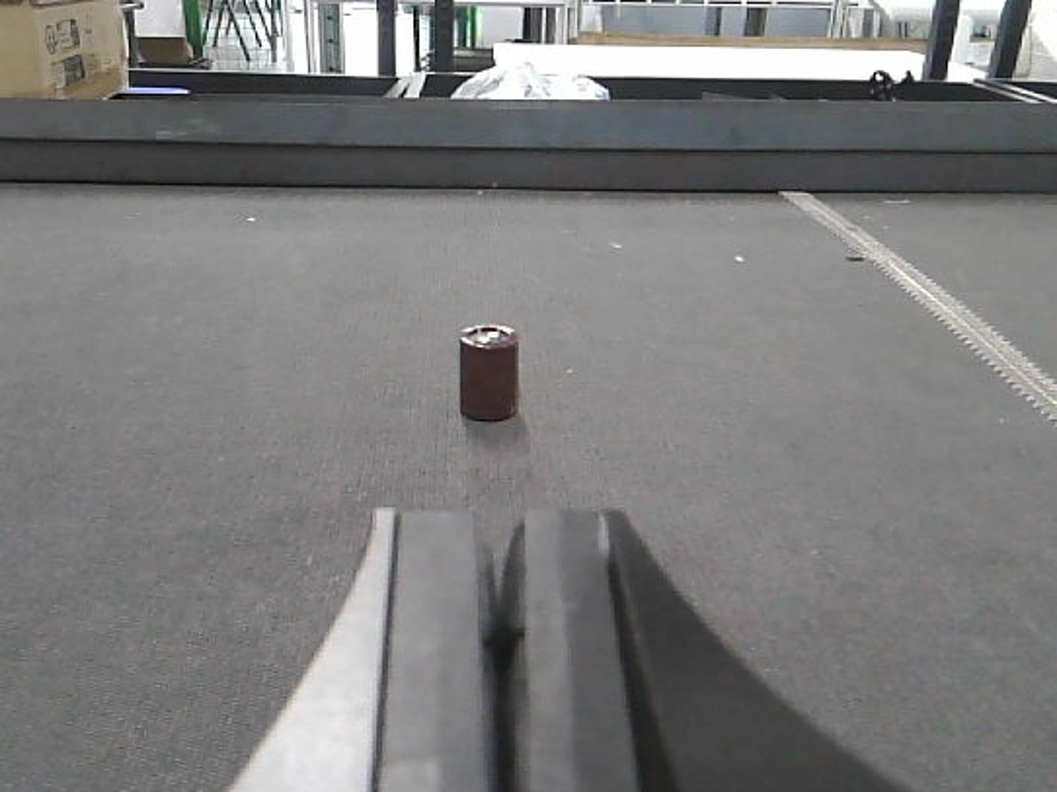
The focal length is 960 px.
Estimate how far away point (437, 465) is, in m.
0.45
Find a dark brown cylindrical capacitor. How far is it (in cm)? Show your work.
Pixel: (488, 346)
Endpoints: (488, 324), (488, 420)
Span in the image = 420 - 324 = 96 px
Real span ≈ 4.9 cm
Distance = focal length · real span / span in the image = 960 · 4.9 / 96 = 49.0 cm
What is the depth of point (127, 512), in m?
0.41
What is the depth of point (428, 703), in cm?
8.3
